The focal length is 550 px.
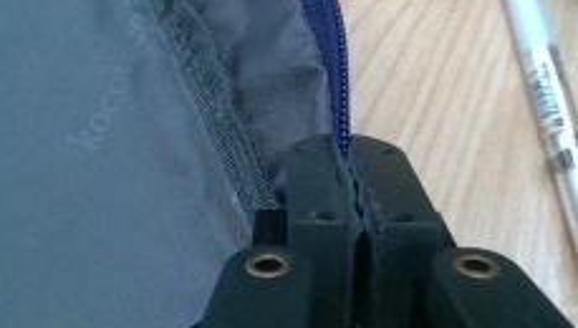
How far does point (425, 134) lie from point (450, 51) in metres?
0.035

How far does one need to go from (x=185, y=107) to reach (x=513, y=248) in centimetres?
10.4

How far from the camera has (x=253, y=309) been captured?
6.8 centimetres

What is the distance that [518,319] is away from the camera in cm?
6.4

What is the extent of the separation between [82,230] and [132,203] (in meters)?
0.015

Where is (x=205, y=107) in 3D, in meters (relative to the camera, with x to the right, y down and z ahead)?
(-0.024, -0.016, 0.162)

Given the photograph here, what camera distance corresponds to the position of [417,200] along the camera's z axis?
89 mm

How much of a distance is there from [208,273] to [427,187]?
68 mm

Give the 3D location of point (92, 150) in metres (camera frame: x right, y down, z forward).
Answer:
(-0.056, -0.004, 0.157)

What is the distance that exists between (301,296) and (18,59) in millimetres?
138

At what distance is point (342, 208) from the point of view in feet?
0.291

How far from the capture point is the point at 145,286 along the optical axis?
0.137 meters

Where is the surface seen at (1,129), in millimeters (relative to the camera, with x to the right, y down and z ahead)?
(-82, -10, 159)

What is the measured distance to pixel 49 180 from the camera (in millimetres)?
152

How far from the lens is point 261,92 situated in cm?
15.9

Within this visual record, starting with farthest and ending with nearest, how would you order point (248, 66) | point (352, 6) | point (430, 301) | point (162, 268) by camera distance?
point (352, 6) > point (248, 66) > point (162, 268) > point (430, 301)

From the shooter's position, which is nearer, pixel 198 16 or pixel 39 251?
pixel 39 251

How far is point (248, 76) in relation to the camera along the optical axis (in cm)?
16.2

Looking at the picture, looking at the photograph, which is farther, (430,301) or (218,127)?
(218,127)

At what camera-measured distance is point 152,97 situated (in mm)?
165

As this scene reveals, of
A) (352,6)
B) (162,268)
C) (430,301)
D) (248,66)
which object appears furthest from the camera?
(352,6)

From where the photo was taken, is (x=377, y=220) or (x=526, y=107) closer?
(x=377, y=220)

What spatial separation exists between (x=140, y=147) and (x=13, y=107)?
40mm
